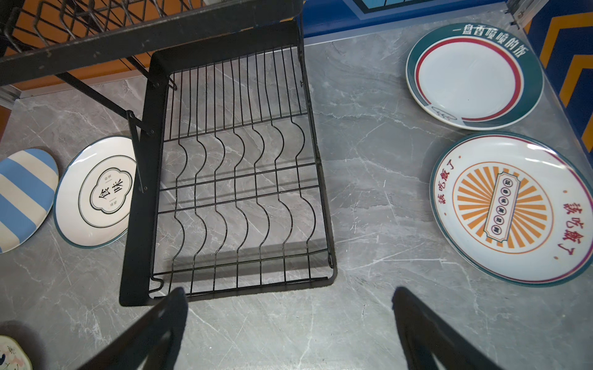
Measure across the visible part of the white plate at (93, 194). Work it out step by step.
Real size ≈ 19.6 cm
Edge pixels: (86, 248), (101, 139)
Size in pixels = √((101 - 86)² + (248 - 139)²) = 110 px
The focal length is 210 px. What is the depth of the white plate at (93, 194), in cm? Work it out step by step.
Depth = focal length · real size / size in pixels = 210 · 19.6 / 110 = 37.4 cm
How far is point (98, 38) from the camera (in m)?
0.148
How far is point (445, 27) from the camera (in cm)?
37.9
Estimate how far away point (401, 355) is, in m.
0.277
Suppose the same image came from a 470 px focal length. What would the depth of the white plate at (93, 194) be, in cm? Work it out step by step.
Depth = focal length · real size / size in pixels = 470 · 19.6 / 110 = 83.7 cm
